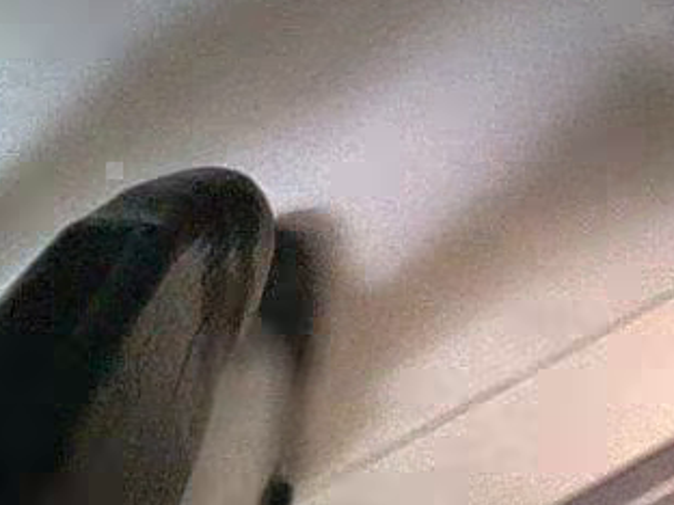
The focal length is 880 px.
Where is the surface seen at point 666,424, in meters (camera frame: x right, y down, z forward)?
(0.259, 0.136, 0.681)

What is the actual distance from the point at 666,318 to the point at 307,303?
27.6 cm

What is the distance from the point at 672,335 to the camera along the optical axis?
66.8 cm

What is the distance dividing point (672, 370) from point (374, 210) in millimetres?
266

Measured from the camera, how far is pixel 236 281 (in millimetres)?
96

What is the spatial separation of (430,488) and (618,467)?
0.148 meters

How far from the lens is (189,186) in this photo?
0.090 m

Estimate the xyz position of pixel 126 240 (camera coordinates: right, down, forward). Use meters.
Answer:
(-0.017, -0.001, 0.077)

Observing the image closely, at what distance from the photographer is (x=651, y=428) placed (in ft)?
2.240

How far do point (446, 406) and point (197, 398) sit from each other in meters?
0.608

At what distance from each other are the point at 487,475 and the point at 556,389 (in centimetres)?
8.4

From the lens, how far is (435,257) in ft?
2.166

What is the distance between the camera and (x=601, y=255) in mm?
661

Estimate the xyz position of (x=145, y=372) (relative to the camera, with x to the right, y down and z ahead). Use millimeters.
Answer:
(-15, 9, 73)

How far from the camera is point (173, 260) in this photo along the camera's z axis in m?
0.077

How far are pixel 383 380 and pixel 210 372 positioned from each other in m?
0.593

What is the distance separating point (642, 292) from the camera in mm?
666

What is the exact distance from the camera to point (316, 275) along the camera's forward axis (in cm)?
65.7
